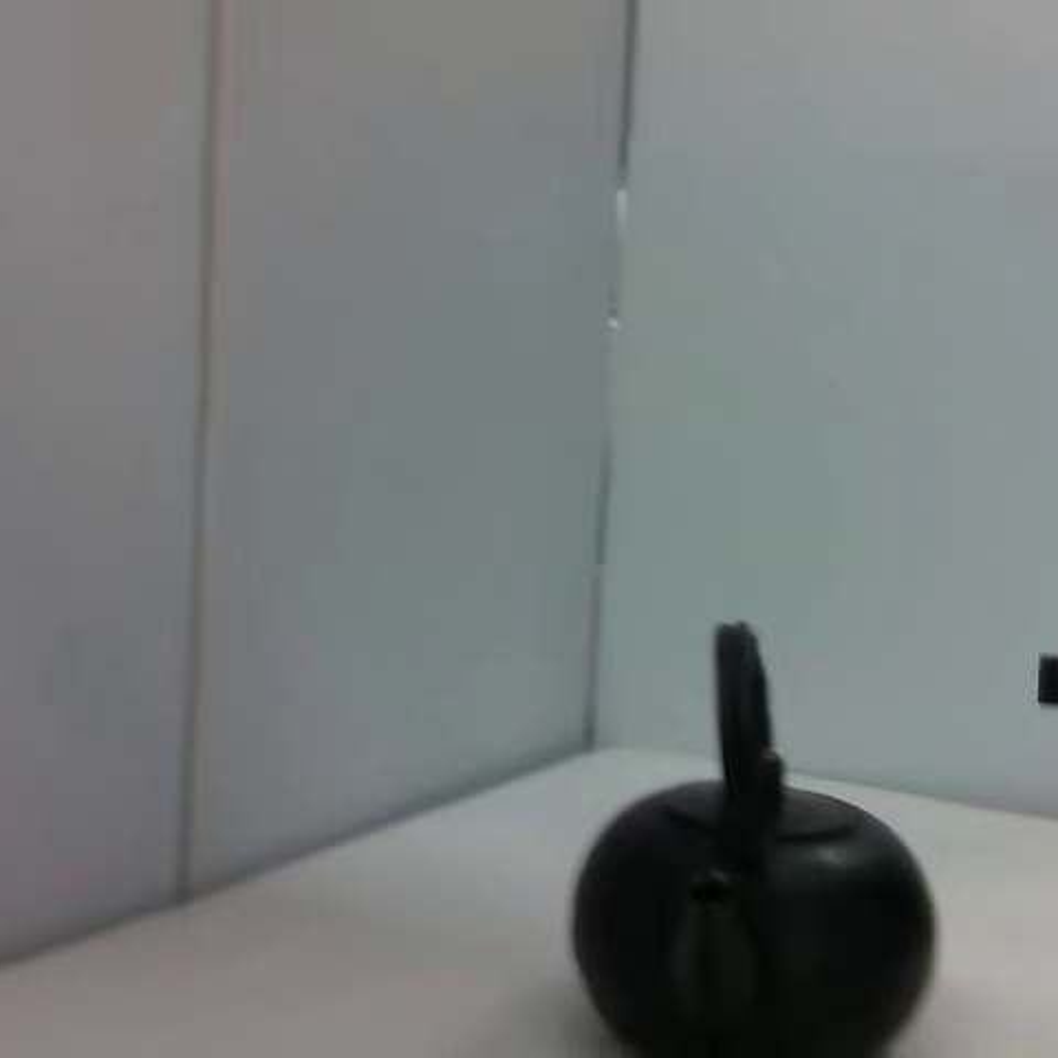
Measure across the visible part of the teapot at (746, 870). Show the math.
Physical span ≈ 11.3 cm
Opposite edges: (631, 805), (929, 975)
Apparent span = √((929 - 631)² + (975 - 805)²) = 343 px
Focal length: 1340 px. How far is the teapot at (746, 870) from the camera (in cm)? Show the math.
Depth = focal length · physical span / apparent span = 1340 · 11.3 / 343 = 44.1 cm
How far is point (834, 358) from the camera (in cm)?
87.3
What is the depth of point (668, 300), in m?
0.926
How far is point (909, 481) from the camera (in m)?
0.856
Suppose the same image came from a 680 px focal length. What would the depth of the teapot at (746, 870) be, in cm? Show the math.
Depth = focal length · physical span / apparent span = 680 · 11.3 / 343 = 22.4 cm
